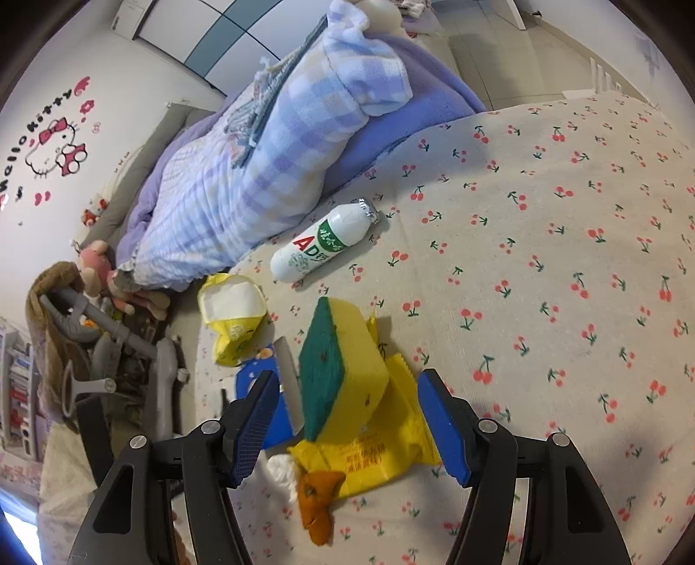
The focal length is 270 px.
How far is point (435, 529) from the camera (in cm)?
12.0
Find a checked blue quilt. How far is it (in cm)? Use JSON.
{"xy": [261, 174], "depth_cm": 23.1}
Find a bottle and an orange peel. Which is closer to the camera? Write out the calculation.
Bottle: at (322, 244), depth: about 22.9 cm
Orange peel: at (319, 504), depth: about 15.5 cm
Compare the depths: 15.5 < 22.9
Closer: orange peel
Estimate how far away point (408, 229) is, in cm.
21.3
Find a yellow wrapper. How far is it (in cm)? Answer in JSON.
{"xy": [374, 456], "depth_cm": 15.6}
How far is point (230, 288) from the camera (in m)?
0.288
